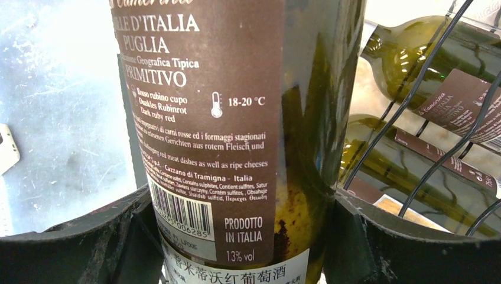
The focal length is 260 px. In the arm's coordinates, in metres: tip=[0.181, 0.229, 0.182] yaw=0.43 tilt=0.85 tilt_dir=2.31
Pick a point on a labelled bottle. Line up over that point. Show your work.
Labelled bottle: at (397, 47)
Where the gripper would land: (292, 151)
Offset right in the image: about 0.095 m
Offset up in the image: about 0.095 m
Image right, in the arm's axes = (cos(yaw), sin(yaw)) = (cos(0.43), sin(0.43)) = (0.909, 0.417)
Image up, in the arm's axes = (-sin(yaw), cos(yaw)) = (-0.417, 0.909)
Move = offset right * image right + offset up * image up = 0.095 * (0.909, 0.417) + 0.095 * (-0.417, 0.909) = (0.047, 0.126) m
New position = tip + move = (0.181, 0.229) + (0.047, 0.126) = (0.228, 0.355) m
Length of the move = sqrt(0.047^2 + 0.126^2) = 0.134 m
Lined up already (within 0.02 m)? 0.134 >= 0.02, so no
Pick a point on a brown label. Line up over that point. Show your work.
Brown label: at (201, 47)
Where the gripper would land: (292, 151)
Offset right in the image: about 0.023 m, ignoring height (the point only appears left of the landing spot because of the viewpoint)
Offset up in the image: about 0.048 m
Image right, in the arm's axes = (cos(yaw), sin(yaw)) = (cos(0.43), sin(0.43)) = (0.909, 0.417)
Image up, in the arm's axes = (-sin(yaw), cos(yaw)) = (-0.417, 0.909)
Move = offset right * image right + offset up * image up = 0.023 * (0.909, 0.417) + 0.048 * (-0.417, 0.909) = (0.001, 0.053) m
New position = tip + move = (0.181, 0.229) + (0.001, 0.053) = (0.182, 0.282) m
Length of the move = sqrt(0.001^2 + 0.053^2) = 0.053 m
Lined up already (within 0.02 m)? 0.053 >= 0.02, so no
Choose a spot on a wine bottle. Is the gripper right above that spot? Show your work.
Wine bottle: at (235, 72)
Where the gripper would land: (292, 151)
Offset right in the image: about 0.029 m, ignoring height (the point only appears left of the landing spot because of the viewpoint)
Offset up in the image: about 0.043 m
Image right, in the arm's axes = (cos(yaw), sin(yaw)) = (cos(0.43), sin(0.43)) = (0.909, 0.417)
Image up, in the arm's axes = (-sin(yaw), cos(yaw)) = (-0.417, 0.909)
Move = offset right * image right + offset up * image up = 0.029 * (0.909, 0.417) + 0.043 * (-0.417, 0.909) = (0.008, 0.051) m
New position = tip + move = (0.181, 0.229) + (0.008, 0.051) = (0.189, 0.280) m
Length of the move = sqrt(0.008^2 + 0.051^2) = 0.052 m
Lined up (within 0.02 m)? 0.052 >= 0.02, so no
